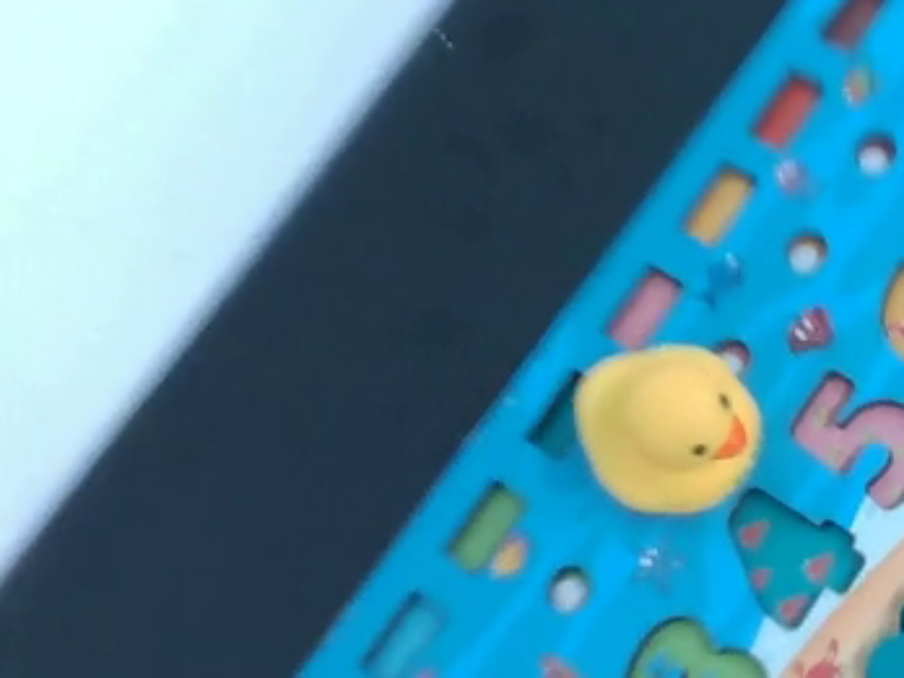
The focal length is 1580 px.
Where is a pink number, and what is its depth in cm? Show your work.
Pixel: (892, 427)
Opposite edges: (840, 472), (891, 404)
Size in pixels = sqrt((891 - 840)^2 + (472 - 404)^2) = 85 px
Real size: about 2.2 cm
Depth = focal length * real size / size in pixels = 1580 * 2.2 / 85 = 40.9 cm
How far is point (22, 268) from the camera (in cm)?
46.4
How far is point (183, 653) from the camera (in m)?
0.440
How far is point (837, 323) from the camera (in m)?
0.425
